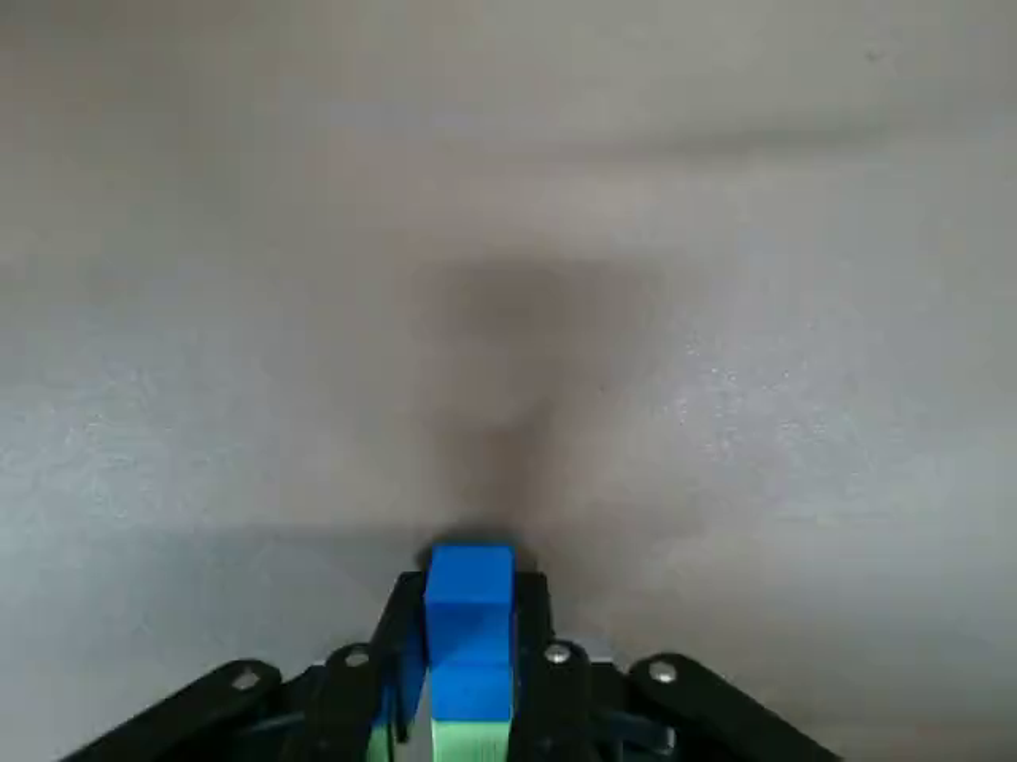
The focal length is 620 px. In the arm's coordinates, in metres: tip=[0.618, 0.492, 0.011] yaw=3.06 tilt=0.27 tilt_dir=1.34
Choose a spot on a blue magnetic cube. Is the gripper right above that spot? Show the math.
Blue magnetic cube: at (471, 581)
Where the gripper would land: (476, 598)
Gap right in the picture ≈ 0.001 m
Gap up in the picture ≈ 0.017 m
Picture right, in the arm's axes = (cos(yaw), sin(yaw)) = (cos(3.06), sin(3.06)) = (-0.997, 0.082)
Picture up, in the arm's axes = (-sin(yaw), cos(yaw)) = (-0.082, -0.997)
Move = gap right × picture right + gap up × picture up = 0.001 × (-0.997, 0.082) + 0.017 × (-0.082, -0.997) = (-0.002, -0.017) m
Target = tip + move = (0.618, 0.492) + (-0.002, -0.017) = (0.616, 0.475) m
Distance to move = √((-0.002)² + (-0.017)²) = 0.017 m
Lined up (within 0.02 m)? 0.017 < 0.02, so yes
